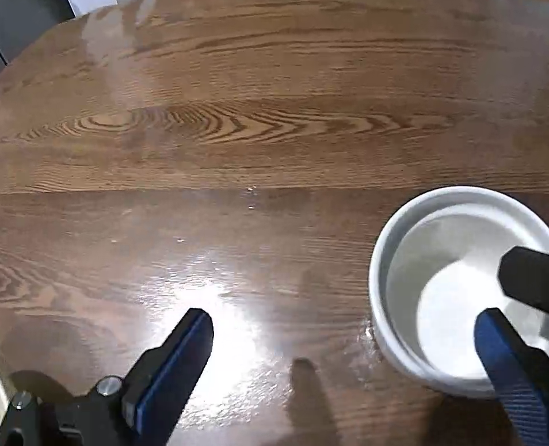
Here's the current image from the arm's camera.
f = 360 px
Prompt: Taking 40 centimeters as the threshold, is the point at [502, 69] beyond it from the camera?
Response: no

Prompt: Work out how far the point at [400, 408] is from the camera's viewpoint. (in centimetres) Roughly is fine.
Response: 14 centimeters

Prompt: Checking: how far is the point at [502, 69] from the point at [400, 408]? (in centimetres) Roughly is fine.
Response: 28 centimeters

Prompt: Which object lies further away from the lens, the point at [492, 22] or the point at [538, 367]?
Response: the point at [492, 22]

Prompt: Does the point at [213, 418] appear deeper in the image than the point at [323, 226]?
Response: no

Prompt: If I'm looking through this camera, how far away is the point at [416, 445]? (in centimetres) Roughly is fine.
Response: 13 centimeters

